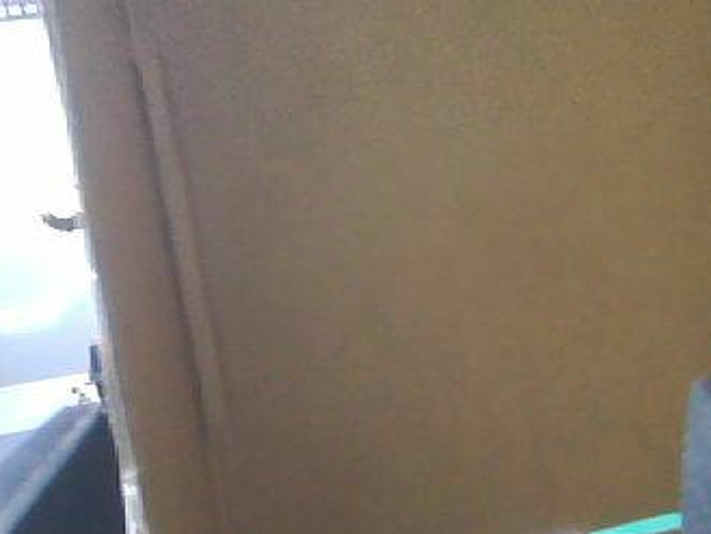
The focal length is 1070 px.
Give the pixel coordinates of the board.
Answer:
[461, 156]

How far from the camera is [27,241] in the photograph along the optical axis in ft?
13.05

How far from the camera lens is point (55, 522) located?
0.333 ft

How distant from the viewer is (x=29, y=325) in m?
4.02

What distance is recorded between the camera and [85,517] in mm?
109

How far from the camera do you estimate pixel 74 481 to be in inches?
4.18

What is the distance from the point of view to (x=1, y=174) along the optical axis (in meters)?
3.88
